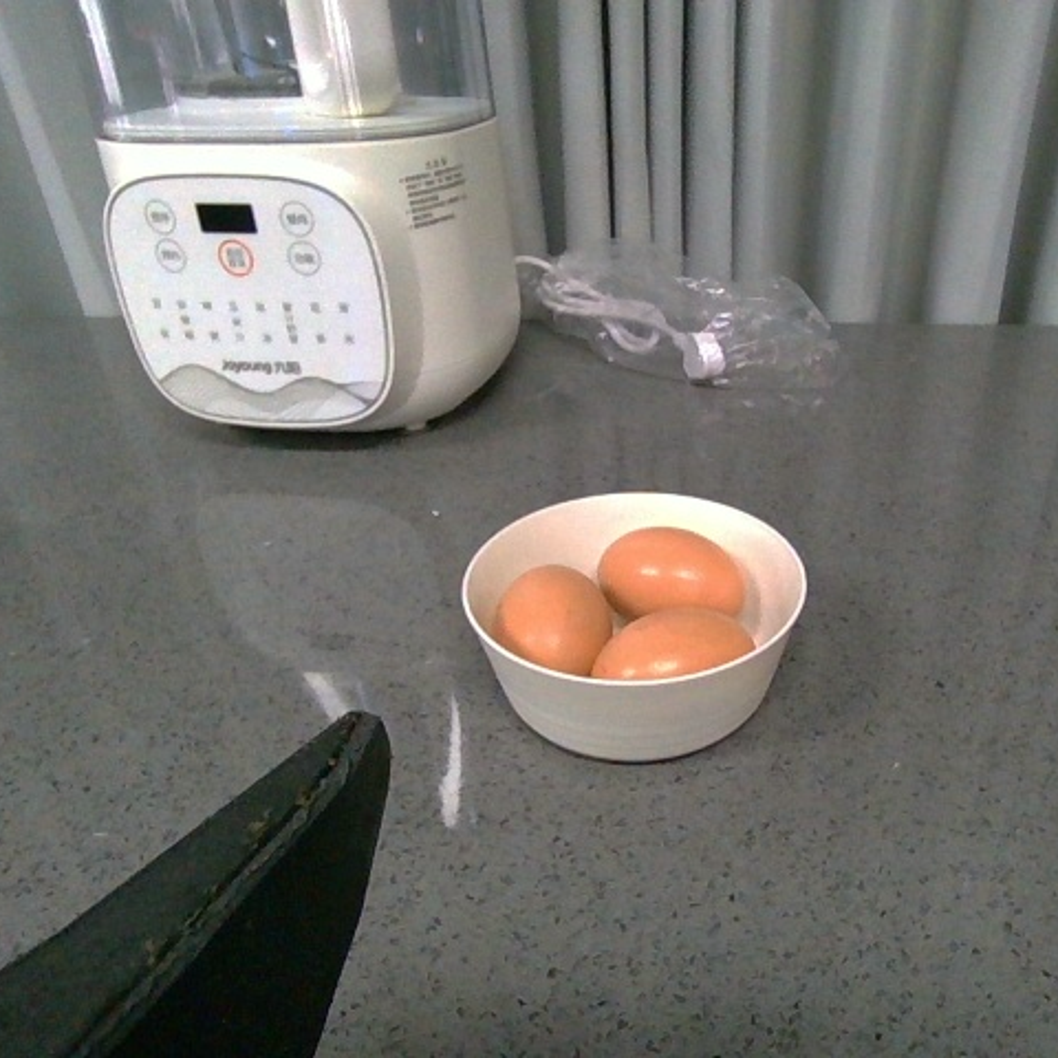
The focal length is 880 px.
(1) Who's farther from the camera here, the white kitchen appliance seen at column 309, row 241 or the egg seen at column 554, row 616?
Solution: The more distant is the white kitchen appliance.
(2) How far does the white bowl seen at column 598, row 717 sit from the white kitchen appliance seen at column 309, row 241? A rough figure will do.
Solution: I'd say 303 mm.
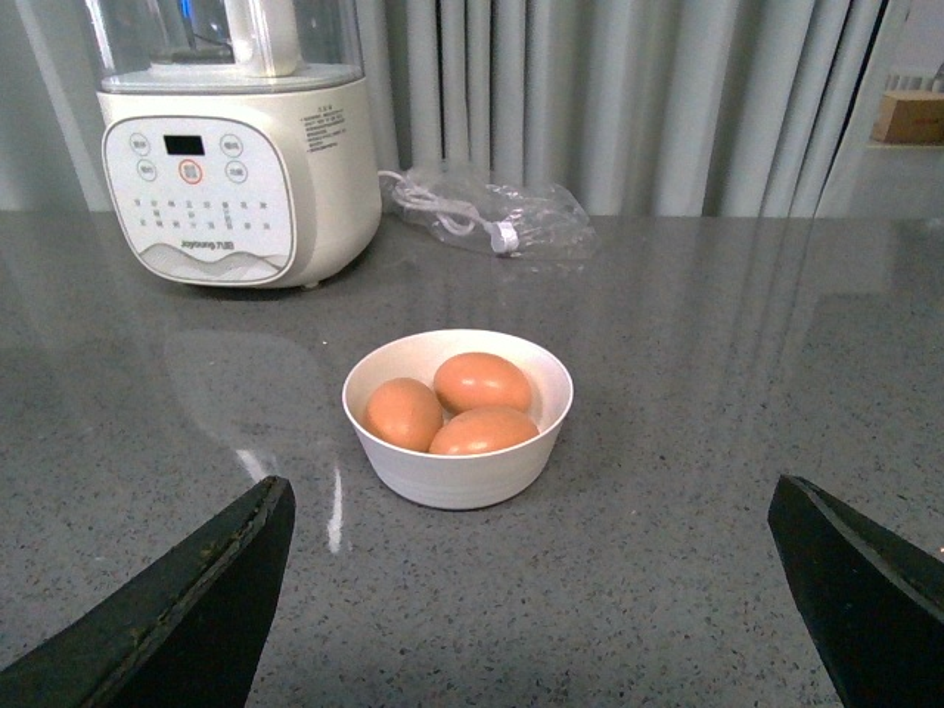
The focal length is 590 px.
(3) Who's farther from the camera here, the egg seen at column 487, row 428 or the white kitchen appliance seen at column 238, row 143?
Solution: The more distant is the white kitchen appliance.
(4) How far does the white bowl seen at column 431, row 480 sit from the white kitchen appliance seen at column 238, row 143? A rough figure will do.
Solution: I'd say 307 mm.
